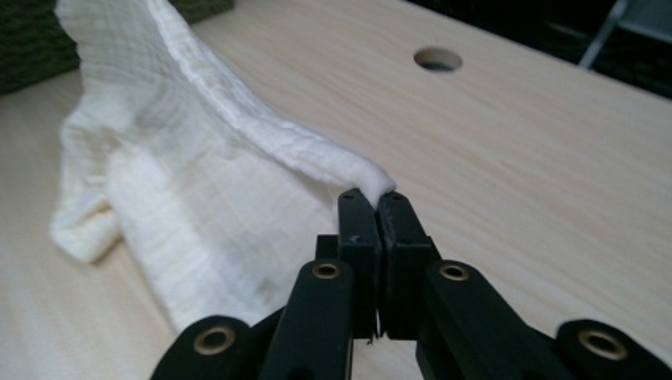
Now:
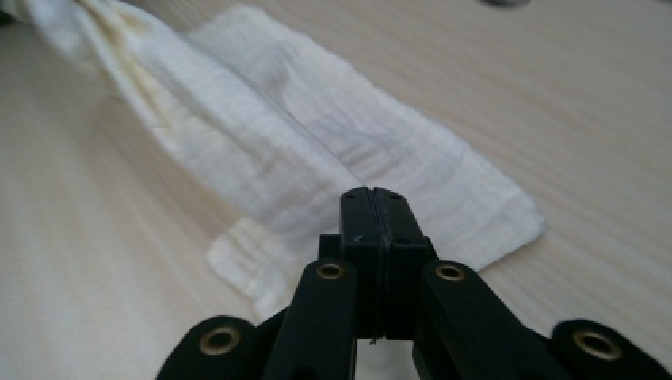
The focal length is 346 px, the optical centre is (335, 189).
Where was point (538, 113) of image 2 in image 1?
[468, 164]
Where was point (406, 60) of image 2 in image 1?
[358, 122]
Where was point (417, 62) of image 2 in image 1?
[368, 123]
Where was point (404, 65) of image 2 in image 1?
[357, 126]
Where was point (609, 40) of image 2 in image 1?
[525, 98]
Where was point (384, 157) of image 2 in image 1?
hidden
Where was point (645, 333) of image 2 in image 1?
hidden
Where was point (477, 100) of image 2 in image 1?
[418, 155]
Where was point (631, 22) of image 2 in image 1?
[542, 83]
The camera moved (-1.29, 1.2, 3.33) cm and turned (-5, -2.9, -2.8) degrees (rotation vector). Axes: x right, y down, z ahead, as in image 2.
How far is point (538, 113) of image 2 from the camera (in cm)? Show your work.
Same point in image 1: (468, 164)
Lens distortion: small
With the camera's turn undone = (468, 164) rotated by (5, 2.9, 2.8) degrees = (492, 140)
Shift in x = 492 − 538 = -46 px
Pixels from centre = 492 − 335 = 157 px
Depth = (focal length × move right − pixels from centre × move ahead) ÷ shift = (346 × (-1.29) − 157 × 3.33) ÷ (-46) = (-446.34 − 522.81) ÷ (-46) = -969.15 ÷ (-46) = 21.1 cm
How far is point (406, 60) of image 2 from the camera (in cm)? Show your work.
Same point in image 1: (358, 122)
Lens distortion: small
With the camera's turn undone = (358, 122) rotated by (5, 2.9, 2.8) degrees = (380, 91)
Shift in y = 91 − 60 = 31 px
Pixels from centre = 91 − 189 = -98 px
Depth = (focal length × move down − pixels from centre × move ahead) ÷ shift = (346 × 1.2 − (-98) × 3.33) ÷ 31 = (415.2 − (-326.34)) ÷ 31 = 741.54 ÷ 31 = 23.9 cm
